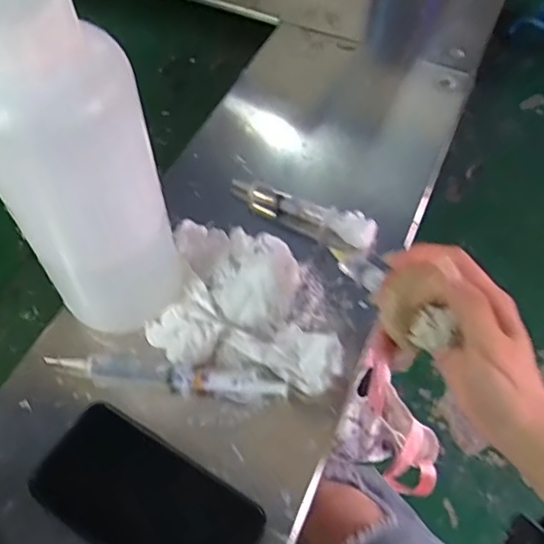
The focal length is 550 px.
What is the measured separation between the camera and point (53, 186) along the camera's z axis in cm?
30.3

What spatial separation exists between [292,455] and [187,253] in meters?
0.175

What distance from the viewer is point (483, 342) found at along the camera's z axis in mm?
315

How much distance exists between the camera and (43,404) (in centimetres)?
40.3

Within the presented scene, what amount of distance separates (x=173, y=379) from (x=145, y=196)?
13.5 cm

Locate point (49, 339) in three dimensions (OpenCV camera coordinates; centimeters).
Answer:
(-17.5, 5.3, 43.3)

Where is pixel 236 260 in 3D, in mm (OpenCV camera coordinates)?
(-28, -9, 439)

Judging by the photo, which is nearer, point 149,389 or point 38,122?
point 38,122

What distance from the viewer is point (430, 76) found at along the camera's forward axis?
1.974ft

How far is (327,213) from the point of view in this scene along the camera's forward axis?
0.482 metres

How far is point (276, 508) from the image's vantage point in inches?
14.48

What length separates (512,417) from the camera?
0.327 metres

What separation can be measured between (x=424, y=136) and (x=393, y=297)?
302 mm

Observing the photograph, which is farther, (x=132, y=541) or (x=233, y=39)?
(x=233, y=39)

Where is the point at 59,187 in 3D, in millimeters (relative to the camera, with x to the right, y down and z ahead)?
(-117, -46, 304)

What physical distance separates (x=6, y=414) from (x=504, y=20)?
2.202 m

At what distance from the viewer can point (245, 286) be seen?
417mm

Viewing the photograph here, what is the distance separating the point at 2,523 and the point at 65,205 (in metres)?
0.219

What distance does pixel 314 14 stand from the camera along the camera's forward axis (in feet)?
2.315

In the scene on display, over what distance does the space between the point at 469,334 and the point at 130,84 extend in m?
0.237

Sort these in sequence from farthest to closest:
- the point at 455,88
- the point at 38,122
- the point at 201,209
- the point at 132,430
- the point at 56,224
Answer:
the point at 455,88 → the point at 201,209 → the point at 132,430 → the point at 56,224 → the point at 38,122

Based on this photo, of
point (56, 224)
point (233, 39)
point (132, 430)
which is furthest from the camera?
point (233, 39)
